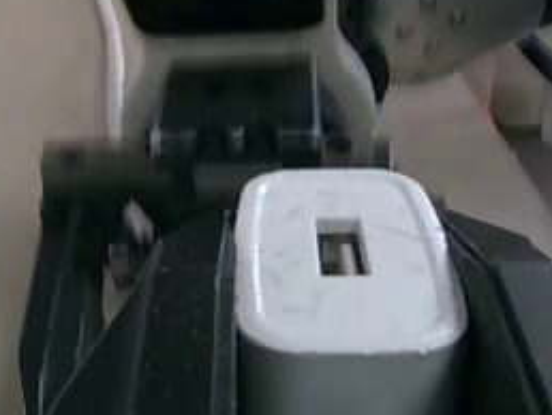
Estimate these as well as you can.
**Depth-wise, how much farther is the point at (259, 65) than the point at (202, 330), in cm? Number only.**
11.9

**In this picture, how far from the camera is the point at (187, 197), in cm? Number only.**
18.4

**Compared to the point at (101, 262), how much farther from the lens is the point at (384, 58), in cm? Number only.**
6.4

**Range to the point at (411, 413), in cm? Number only.**
7.9

**What's the range from the camera to the point at (257, 195), in cm? Number only.**
9.7

